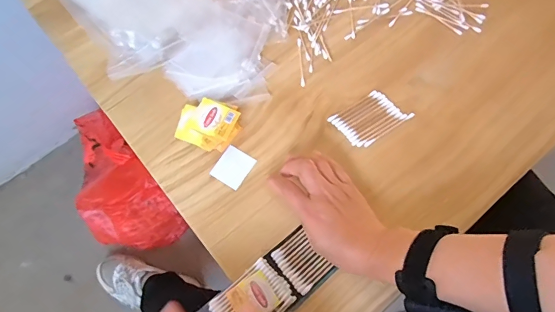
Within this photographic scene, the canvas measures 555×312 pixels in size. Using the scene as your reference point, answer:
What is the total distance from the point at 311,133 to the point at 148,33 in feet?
0.848

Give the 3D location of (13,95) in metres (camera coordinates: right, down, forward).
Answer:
(-0.754, -0.173, 1.114)

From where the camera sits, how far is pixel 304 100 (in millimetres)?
487

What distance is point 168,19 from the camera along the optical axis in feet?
1.723

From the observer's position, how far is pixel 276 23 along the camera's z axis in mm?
520

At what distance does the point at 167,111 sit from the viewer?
1.662 feet

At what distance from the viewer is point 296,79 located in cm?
49.6

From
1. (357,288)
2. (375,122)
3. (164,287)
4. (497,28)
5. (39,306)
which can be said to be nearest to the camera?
(357,288)

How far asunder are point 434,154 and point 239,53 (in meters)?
0.265

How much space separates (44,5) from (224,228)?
0.429m

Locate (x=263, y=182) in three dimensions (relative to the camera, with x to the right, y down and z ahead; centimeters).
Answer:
(-1.6, 3.0, 44.8)

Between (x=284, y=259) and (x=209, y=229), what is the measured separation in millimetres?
89

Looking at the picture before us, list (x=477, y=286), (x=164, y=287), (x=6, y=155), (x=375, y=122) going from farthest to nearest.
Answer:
1. (x=6, y=155)
2. (x=164, y=287)
3. (x=375, y=122)
4. (x=477, y=286)

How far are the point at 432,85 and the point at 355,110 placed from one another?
0.335 ft

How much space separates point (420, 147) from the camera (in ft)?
1.477

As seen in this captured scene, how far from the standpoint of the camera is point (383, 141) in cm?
45.7

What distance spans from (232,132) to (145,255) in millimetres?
611

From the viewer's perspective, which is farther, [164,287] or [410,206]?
[164,287]

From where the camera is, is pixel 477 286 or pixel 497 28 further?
pixel 497 28

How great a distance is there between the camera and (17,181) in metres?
1.137

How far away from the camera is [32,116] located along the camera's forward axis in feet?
3.751

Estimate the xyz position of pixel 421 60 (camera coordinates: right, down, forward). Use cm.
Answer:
(18.2, -12.1, 49.3)
